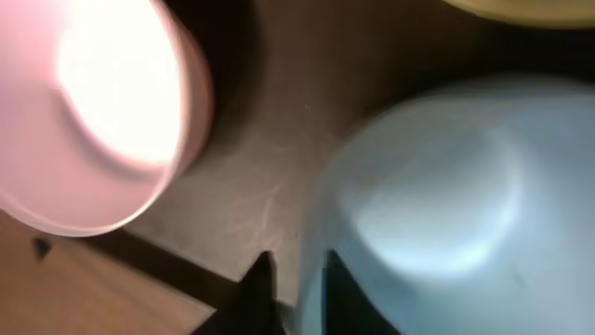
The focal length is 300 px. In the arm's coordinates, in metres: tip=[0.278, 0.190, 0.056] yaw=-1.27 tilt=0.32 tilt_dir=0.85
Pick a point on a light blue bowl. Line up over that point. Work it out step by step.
Light blue bowl: at (437, 205)
Where the gripper would land: (316, 214)
Offset right in the image ≈ 0.057 m
Offset up in the image ≈ 0.011 m
Image right, in the arm's axes = (cos(yaw), sin(yaw)) = (cos(-1.27), sin(-1.27)) = (0.296, -0.955)
Image up, in the arm's axes = (-sin(yaw), cos(yaw)) = (0.955, 0.296)
Move = offset right × image right + offset up × image up = 0.057 × (0.296, -0.955) + 0.011 × (0.955, 0.296) = (0.027, -0.051) m
New position = tip + move = (0.278, 0.190) + (0.027, -0.051) = (0.305, 0.139) m
Distance to move = √(0.027² + (-0.051)²) = 0.058 m
Lined up already (within 0.02 m)? 0.058 ≥ 0.02, so no
